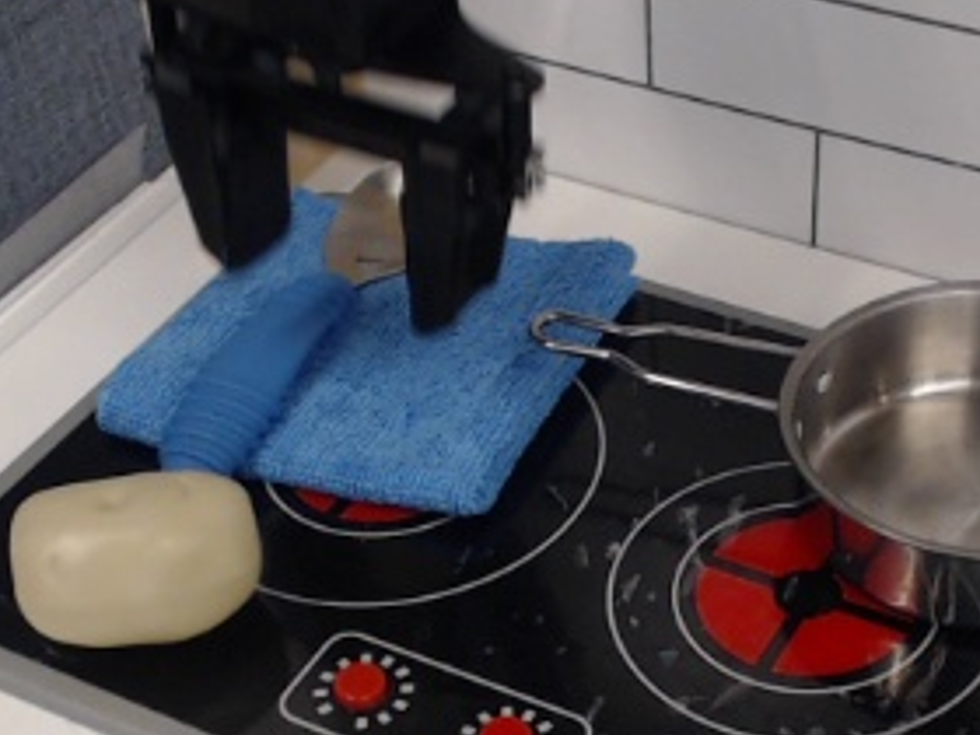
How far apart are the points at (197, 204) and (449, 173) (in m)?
0.076
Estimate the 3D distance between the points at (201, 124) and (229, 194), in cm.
2.2
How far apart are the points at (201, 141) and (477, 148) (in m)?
0.070
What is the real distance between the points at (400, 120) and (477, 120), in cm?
2.3
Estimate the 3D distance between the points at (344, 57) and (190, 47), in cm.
4.8
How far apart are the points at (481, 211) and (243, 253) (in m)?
0.074
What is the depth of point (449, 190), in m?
0.460
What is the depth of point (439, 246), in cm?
47.2
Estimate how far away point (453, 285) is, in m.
0.480
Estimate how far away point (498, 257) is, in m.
0.498
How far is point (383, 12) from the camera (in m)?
0.458
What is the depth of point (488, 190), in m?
0.468
